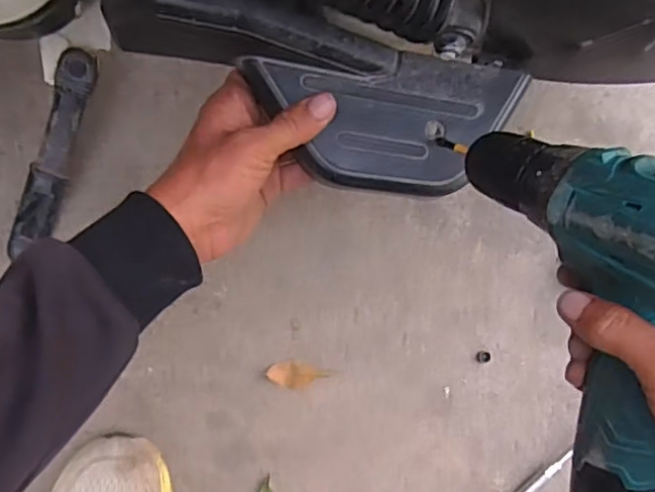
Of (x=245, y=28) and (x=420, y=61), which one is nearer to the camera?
(x=245, y=28)

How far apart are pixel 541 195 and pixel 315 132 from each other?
146mm

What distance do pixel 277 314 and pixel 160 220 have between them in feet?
0.785

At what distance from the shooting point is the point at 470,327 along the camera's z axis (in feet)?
1.978

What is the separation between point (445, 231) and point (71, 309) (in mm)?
391

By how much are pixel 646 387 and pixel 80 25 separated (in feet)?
1.436

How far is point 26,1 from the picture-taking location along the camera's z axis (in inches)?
13.61

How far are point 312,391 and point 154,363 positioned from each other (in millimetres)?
151

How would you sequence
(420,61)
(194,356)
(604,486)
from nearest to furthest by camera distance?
(604,486), (420,61), (194,356)

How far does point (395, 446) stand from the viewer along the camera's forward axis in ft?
1.911

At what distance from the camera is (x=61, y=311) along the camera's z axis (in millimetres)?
305

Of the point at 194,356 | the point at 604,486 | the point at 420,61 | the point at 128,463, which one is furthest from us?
the point at 194,356

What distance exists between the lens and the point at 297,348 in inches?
22.54

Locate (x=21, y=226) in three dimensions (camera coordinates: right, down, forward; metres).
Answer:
(-0.260, -0.015, 0.515)

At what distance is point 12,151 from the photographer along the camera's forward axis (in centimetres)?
53.9

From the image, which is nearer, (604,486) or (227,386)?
(604,486)

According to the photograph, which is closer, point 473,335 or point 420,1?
point 420,1

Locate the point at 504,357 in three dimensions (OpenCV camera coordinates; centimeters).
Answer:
(18.2, 11.5, 60.4)

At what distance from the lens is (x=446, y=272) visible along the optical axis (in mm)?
603

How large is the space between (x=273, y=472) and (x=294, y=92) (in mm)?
362

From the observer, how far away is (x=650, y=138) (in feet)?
2.092

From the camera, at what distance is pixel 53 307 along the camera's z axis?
0.993 feet

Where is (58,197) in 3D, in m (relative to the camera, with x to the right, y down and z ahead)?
(-0.231, -0.041, 0.521)
